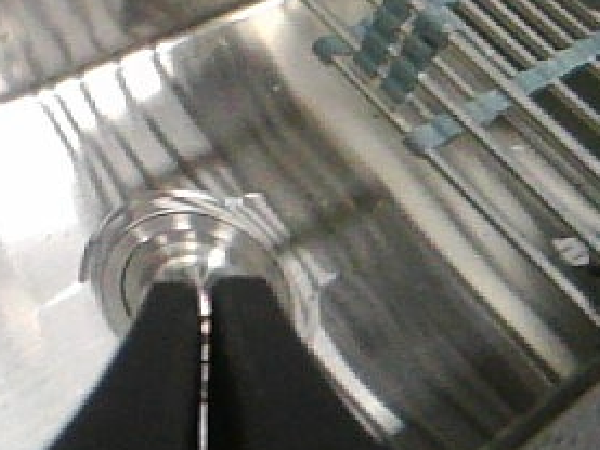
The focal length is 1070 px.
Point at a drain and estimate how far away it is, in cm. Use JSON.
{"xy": [172, 236], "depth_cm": 62.9}
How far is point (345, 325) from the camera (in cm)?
62.2
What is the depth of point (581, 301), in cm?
49.9
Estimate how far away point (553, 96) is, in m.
0.59
